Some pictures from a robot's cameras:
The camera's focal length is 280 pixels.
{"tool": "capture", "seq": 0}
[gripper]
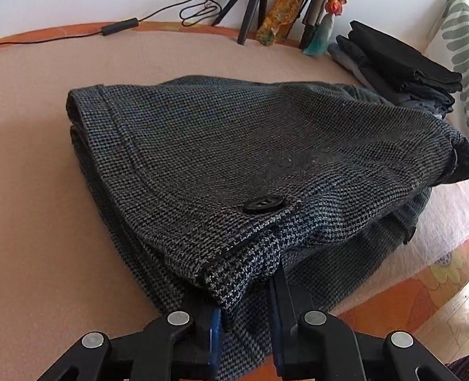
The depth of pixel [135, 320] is 16 cm.
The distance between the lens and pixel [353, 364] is 5 cm.
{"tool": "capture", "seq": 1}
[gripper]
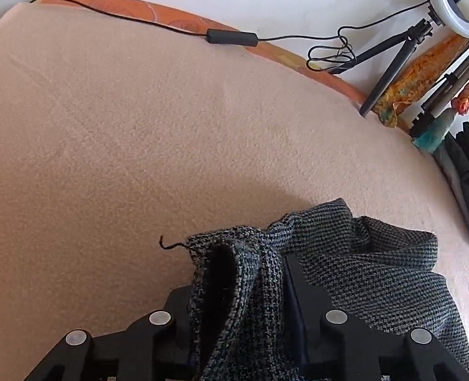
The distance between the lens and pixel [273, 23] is 39 cm.
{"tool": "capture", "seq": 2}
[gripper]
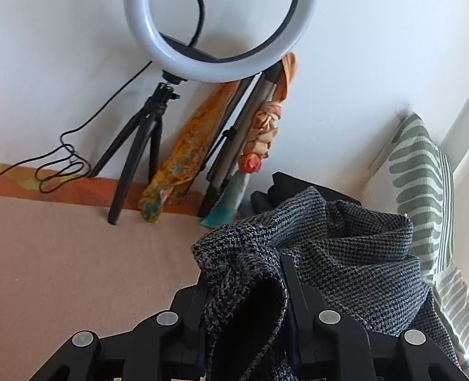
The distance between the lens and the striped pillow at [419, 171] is 69 cm.
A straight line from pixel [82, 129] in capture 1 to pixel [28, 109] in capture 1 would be 5 cm long.
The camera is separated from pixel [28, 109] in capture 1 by 16 cm.
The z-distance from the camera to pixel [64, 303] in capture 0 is 15 cm.
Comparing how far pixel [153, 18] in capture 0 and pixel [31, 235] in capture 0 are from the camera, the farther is pixel [153, 18] in capture 0.
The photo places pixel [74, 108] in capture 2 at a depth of 36 cm.
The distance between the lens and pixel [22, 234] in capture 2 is 27 cm.
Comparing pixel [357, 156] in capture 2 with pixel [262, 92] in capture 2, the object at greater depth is pixel [357, 156] in capture 2.
